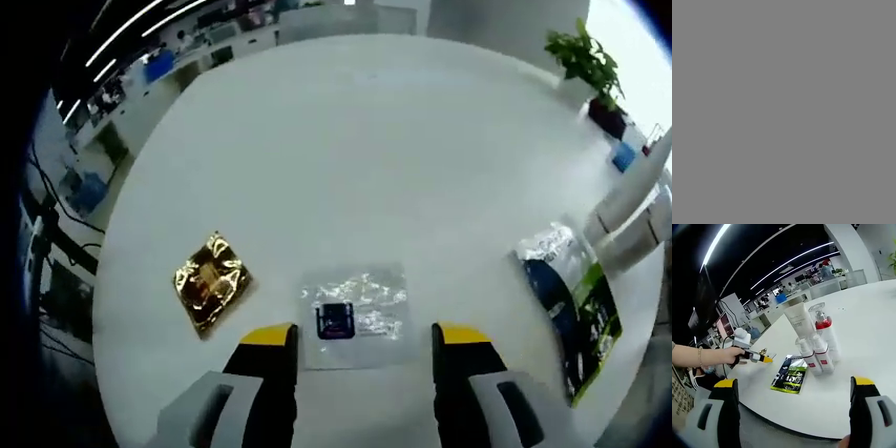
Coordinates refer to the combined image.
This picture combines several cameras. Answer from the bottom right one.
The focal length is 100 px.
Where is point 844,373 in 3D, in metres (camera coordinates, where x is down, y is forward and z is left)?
(0.094, 0.198, -0.148)

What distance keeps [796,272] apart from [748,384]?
6275 millimetres

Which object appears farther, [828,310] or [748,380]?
[828,310]

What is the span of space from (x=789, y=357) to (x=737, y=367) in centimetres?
43.3

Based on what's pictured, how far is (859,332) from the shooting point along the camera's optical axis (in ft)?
0.896

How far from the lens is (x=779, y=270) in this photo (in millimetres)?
4751

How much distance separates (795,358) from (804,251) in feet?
15.809

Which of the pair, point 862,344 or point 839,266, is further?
point 839,266

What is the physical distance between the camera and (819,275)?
11.927 ft

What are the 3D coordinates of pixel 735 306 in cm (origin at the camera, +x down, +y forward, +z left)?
(-138.8, 419.7, 236.2)

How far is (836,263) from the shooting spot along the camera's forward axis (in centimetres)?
359.4

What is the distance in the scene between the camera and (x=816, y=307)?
0.658 ft

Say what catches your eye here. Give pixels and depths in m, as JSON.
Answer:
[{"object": "flat pouch", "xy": [791, 373], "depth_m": 0.300}]

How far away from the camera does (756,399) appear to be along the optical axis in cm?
27.7

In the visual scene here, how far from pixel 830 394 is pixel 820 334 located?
5.59 inches

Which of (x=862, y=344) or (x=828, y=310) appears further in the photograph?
(x=828, y=310)

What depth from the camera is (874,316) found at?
10.81 inches

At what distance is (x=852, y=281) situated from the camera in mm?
1220
